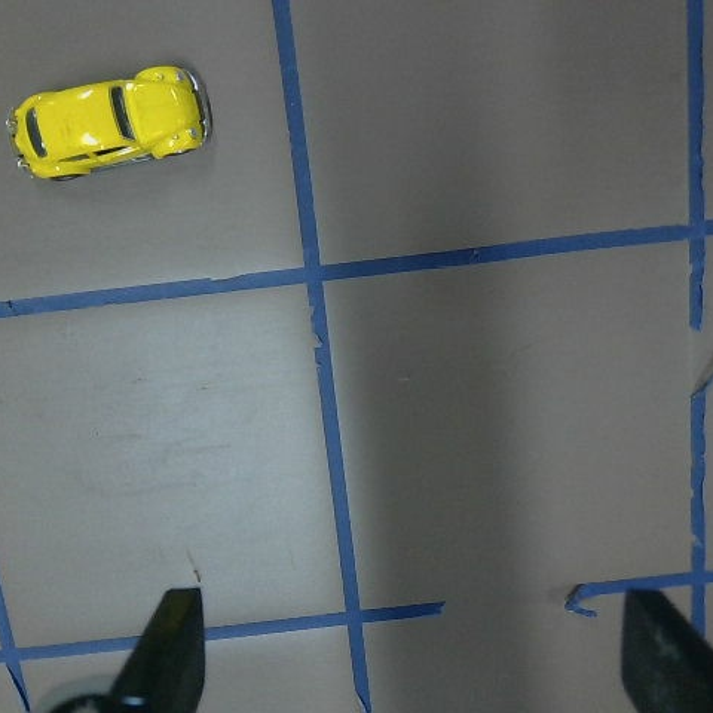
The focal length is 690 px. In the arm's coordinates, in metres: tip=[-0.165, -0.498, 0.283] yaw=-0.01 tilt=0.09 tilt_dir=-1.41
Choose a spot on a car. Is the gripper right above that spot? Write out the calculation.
Car: at (75, 132)
Where the gripper would land: (367, 361)
Offset right in the image ≈ -0.163 m
Offset up in the image ≈ 0.138 m
Image right, in the arm's axes = (cos(yaw), sin(yaw)) = (cos(-0.01), sin(-0.01)) = (1.000, -0.010)
Image up, in the arm's axes = (-sin(yaw), cos(yaw)) = (0.010, 1.000)
Move = offset right * image right + offset up * image up = -0.163 * (1.000, -0.010) + 0.138 * (0.010, 1.000) = (-0.162, 0.140) m
Target = tip + move = (-0.165, -0.498) + (-0.162, 0.140) = (-0.327, -0.358) m
Length of the move = sqrt((-0.162)^2 + 0.140^2) = 0.214 m
Lined up (within 0.02 m)? 0.214 >= 0.02, so no
